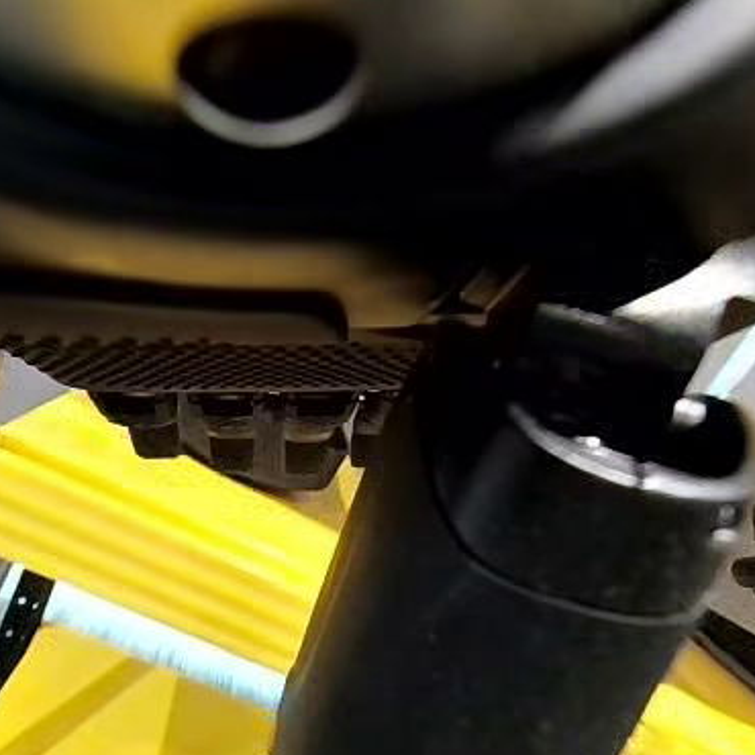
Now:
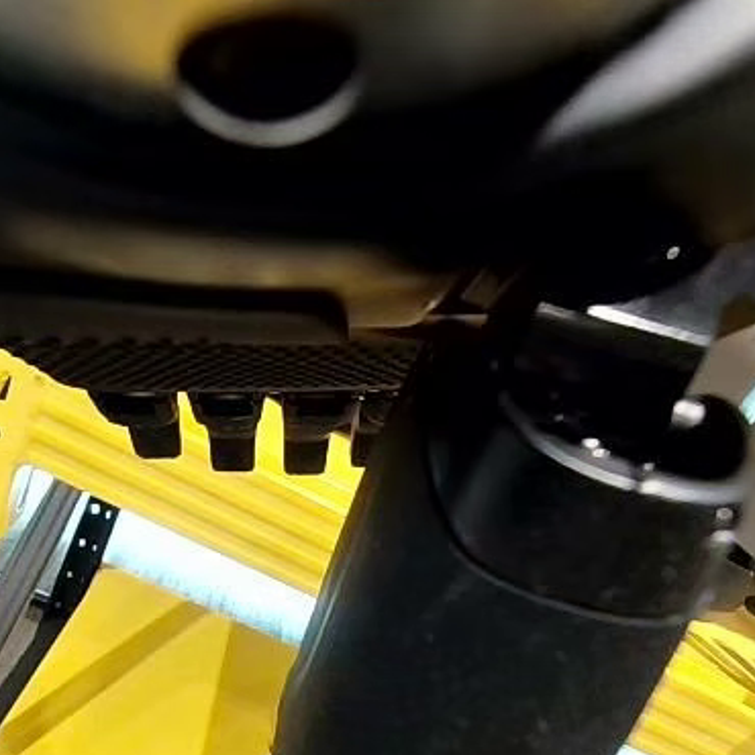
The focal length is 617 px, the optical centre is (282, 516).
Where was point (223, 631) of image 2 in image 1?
[169, 687]
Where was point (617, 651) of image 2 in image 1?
on the gripper
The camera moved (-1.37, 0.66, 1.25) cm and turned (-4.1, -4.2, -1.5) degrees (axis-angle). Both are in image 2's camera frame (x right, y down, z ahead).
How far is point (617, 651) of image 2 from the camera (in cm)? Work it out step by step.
In image 1: it moves with the camera, so can't triangulate
Estimated depth ≈ 5.9 cm
